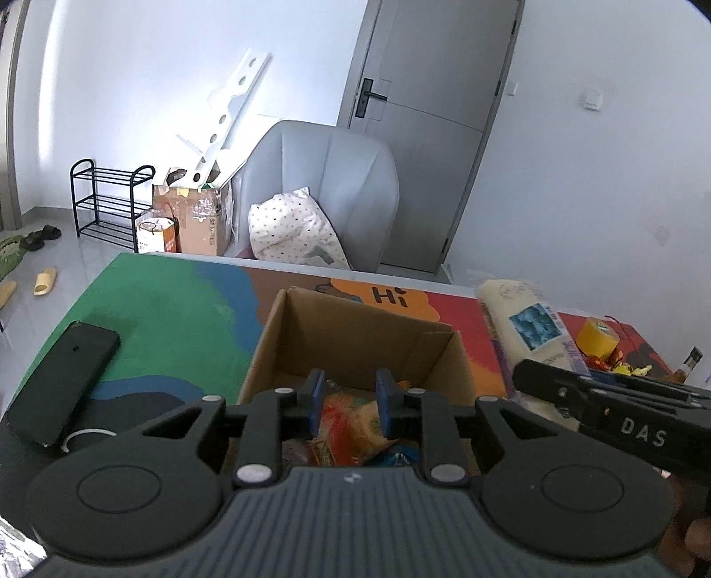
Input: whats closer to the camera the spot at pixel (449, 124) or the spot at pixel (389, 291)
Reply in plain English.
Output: The spot at pixel (449, 124) and the spot at pixel (389, 291) differ in depth, and the closer of them is the spot at pixel (389, 291).
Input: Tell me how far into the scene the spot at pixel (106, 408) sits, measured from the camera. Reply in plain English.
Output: The z-distance from the camera to the spot at pixel (106, 408) is 23.1 cm.
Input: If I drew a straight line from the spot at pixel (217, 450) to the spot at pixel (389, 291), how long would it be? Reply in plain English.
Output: Going straight from the spot at pixel (217, 450) to the spot at pixel (389, 291) covers 44.0 cm.
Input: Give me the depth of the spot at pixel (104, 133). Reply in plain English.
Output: From the viewpoint of this photo, the spot at pixel (104, 133) is 145.7 cm away.
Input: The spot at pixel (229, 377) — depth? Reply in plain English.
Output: Looking through the camera, the spot at pixel (229, 377) is about 30.4 cm away.
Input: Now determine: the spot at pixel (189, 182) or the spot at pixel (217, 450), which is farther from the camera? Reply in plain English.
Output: Comparing how far the spot at pixel (189, 182) and the spot at pixel (217, 450) are from the camera, the farther is the spot at pixel (189, 182).
